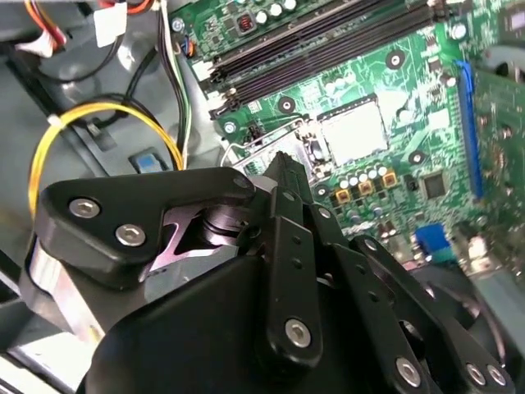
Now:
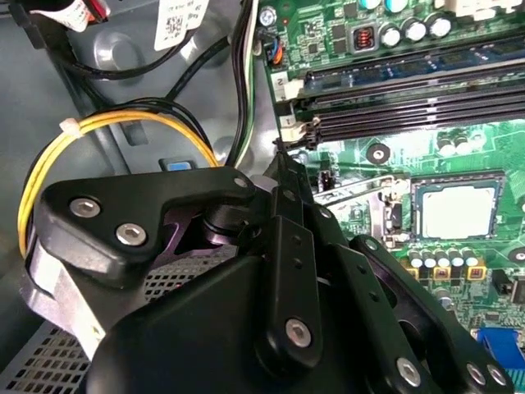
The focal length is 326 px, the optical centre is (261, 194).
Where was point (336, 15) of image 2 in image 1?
[224, 12]
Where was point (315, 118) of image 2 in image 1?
[231, 89]
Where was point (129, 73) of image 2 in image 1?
[87, 75]
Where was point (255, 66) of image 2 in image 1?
[179, 63]
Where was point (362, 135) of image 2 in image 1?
[268, 92]
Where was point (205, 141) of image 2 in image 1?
[155, 121]
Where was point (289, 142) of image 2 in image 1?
[216, 110]
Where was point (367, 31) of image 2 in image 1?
[246, 17]
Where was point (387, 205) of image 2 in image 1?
[305, 142]
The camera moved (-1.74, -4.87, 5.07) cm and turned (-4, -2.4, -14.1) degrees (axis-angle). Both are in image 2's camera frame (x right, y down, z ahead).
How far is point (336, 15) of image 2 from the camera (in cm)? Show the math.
Match in image 1: (224, 12)
Lens distortion: small
Without the rotation = (224, 12) rotated by (4, 2.4, 14.1) degrees = (287, -21)
Shift in x = 287 - 336 = -49 px
Pixels from centre = 287 - 261 = 26 px
Depth = (focal length · move right - pixels from centre · move ahead) / shift = (326 · (-1.74) - 26 · 5.07) / (-49) = (-567.24 - 131.82) / (-49) = -699.06 / (-49) = 14.3 cm
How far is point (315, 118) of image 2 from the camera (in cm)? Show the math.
Match in image 1: (231, 89)
Lens distortion: small
Without the rotation = (231, 89) rotated by (4, 2.4, 14.1) degrees = (274, 61)
Shift in y = 61 - 118 = -57 px
Pixels from centre = 61 - 194 = -133 px
Depth = (focal length · move down - pixels from centre · move ahead) / shift = (326 · (-4.87) - (-133) · 5.07) / (-57) = (-1587.62 - (-674.31)) / (-57) = -913.31 / (-57) = 16.0 cm
